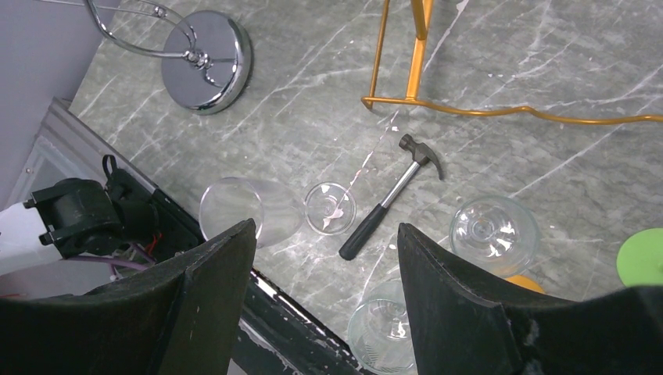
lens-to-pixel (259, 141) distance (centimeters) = 47.0
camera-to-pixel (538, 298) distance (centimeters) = 6.7
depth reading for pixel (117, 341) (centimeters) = 5.7
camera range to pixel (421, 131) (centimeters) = 40.4
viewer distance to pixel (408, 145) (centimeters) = 39.7
